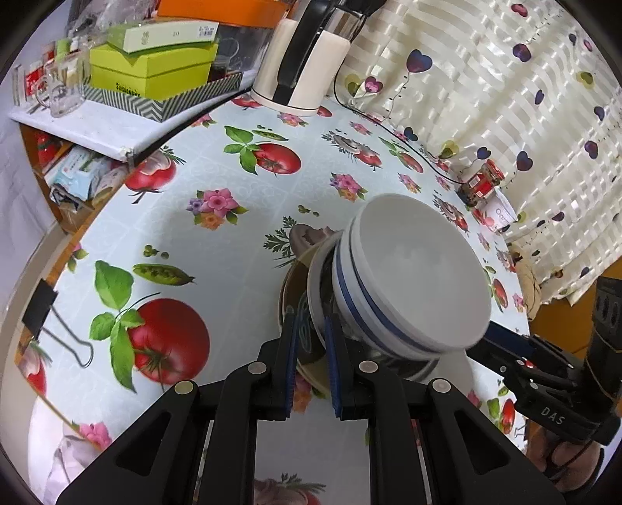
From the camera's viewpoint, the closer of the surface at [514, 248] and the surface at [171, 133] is the surface at [171, 133].
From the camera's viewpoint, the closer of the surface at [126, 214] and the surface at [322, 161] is the surface at [126, 214].
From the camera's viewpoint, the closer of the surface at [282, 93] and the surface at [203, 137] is the surface at [203, 137].
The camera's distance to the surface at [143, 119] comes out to 249 mm.
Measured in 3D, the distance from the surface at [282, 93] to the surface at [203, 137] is 175 mm.
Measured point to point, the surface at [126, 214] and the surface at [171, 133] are 179 mm apart.
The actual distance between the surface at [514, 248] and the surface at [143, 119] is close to 1103 mm.
